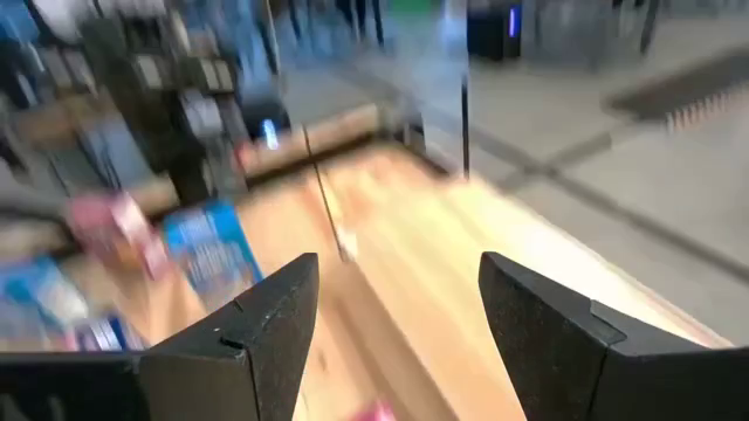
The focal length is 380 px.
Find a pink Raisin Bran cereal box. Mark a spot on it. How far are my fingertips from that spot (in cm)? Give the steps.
Where the fingertips would meet: at (408, 273), depth: about 10.9 cm
Pink Raisin Bran cereal box: at (108, 221), depth: about 46.5 cm
Forward = object depth - fingertip depth = 46.5 - 10.9 = 35.6 cm
Right of the fingertips: about -33.6 cm
Down from the fingertips: about -0.3 cm
Straight-line distance = sqrt(forward^2 + right^2 + down^2) = sqrt(35.6^2 + (-33.6)^2 + (-0.3)^2) = 49.0 cm
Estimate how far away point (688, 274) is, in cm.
136.0
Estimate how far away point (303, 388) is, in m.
0.359
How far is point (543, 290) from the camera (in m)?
0.080
